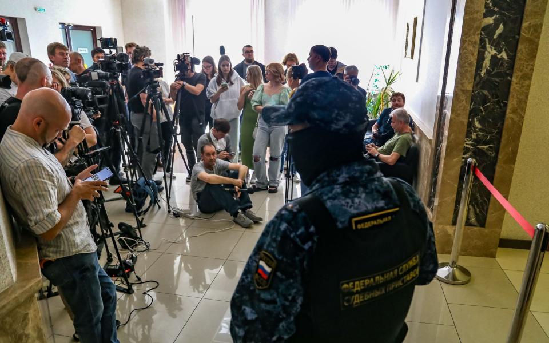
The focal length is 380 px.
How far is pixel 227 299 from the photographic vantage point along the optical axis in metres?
2.57

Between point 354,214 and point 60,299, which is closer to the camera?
point 354,214

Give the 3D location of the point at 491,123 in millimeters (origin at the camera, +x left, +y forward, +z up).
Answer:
(-1627, 2867, 362)

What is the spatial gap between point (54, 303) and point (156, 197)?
5.55 ft

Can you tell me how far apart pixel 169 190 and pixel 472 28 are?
3.19 metres

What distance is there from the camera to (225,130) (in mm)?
4004

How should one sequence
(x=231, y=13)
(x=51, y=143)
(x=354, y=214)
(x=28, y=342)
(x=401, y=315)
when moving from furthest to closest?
(x=231, y=13) > (x=51, y=143) > (x=28, y=342) > (x=401, y=315) > (x=354, y=214)

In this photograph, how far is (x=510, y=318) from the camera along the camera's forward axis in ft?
7.82

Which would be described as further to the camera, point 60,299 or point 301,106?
point 60,299

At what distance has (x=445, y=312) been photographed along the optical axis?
245 cm

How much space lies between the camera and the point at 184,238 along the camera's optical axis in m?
3.43

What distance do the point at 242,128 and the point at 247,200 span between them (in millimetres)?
1241

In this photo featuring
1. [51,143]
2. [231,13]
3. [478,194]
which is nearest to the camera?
[51,143]

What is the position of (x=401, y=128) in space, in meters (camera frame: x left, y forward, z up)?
(-1.26, 3.79, 0.43)

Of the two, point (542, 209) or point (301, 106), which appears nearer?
point (301, 106)

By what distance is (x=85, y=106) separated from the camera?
264 centimetres

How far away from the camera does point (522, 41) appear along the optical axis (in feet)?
8.79

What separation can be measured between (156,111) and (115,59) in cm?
60

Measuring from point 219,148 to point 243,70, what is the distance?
2.11 meters

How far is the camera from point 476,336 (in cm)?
223

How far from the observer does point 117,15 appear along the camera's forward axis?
8305mm

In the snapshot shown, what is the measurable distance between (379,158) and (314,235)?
3100 millimetres

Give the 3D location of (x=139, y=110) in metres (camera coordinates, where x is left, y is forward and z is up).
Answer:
(1.55, 4.41, 0.70)
